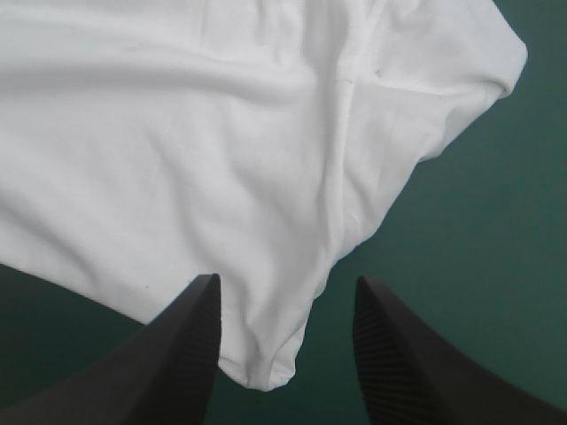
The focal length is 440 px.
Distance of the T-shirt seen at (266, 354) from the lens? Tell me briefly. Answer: 26.5 cm.
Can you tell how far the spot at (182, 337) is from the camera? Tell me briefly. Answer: It's 8.5 cm away.
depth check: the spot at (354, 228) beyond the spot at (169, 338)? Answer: Yes
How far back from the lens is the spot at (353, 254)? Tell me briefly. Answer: Maybe 28.0 cm.
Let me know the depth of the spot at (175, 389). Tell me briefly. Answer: That's 7.9 cm.
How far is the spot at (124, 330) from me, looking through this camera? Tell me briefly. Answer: 28.9 cm or so.
